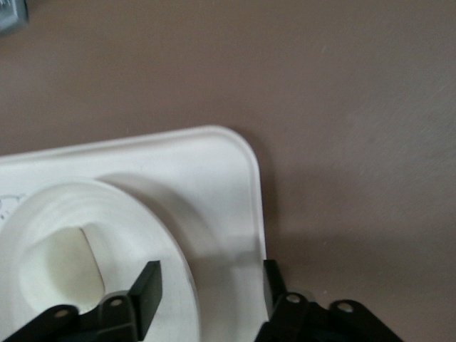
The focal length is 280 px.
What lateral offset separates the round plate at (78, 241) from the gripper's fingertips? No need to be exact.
Left 11 cm.
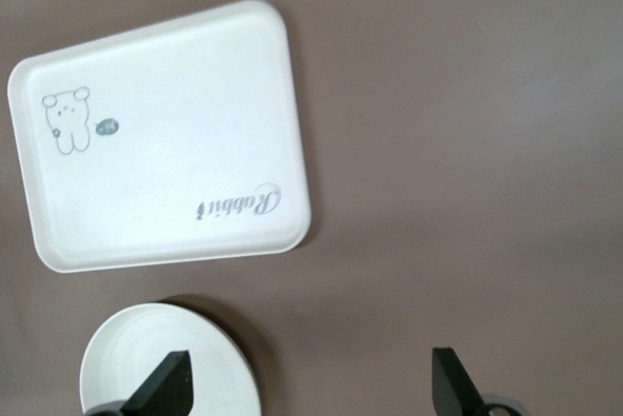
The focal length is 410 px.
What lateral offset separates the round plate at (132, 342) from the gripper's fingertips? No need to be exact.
Left 20 cm.
